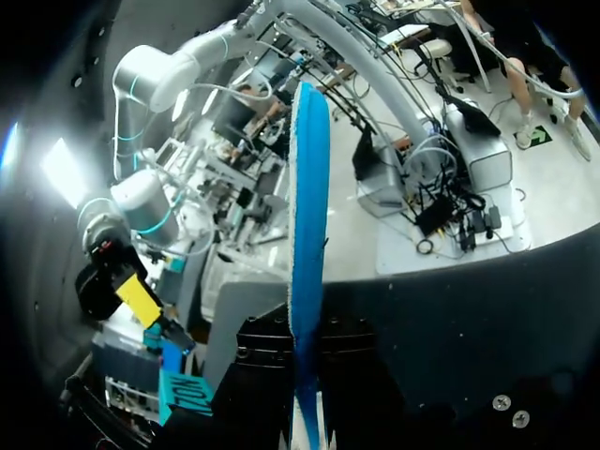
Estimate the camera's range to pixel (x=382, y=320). 7.5 inches.
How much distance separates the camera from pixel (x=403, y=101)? 23.3 inches.
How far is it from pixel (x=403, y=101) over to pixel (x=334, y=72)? 12.9 inches.
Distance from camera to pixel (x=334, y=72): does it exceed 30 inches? Nope.
